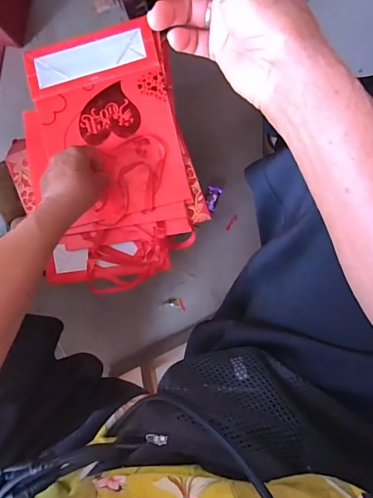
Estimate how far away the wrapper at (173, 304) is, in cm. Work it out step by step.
Edge pixels: (161, 304), (185, 308)
Physical size ≈ 4.9 cm
Size in the image = √((185 - 161)² + (308 - 304)²) = 24 px
Focal length ≈ 380 px
Distance from the camera = focal length · physical size / size in the image = 380 · 4.9 / 24 = 77.6 cm
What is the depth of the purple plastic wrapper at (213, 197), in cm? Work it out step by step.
Edge pixels: (219, 187), (209, 211)
Physical size ≈ 5.2 cm
Size in the image = √((219 - 209)² + (211 - 187)²) = 26 px
Distance from the camera = focal length · physical size / size in the image = 380 · 5.2 / 26 = 76.0 cm
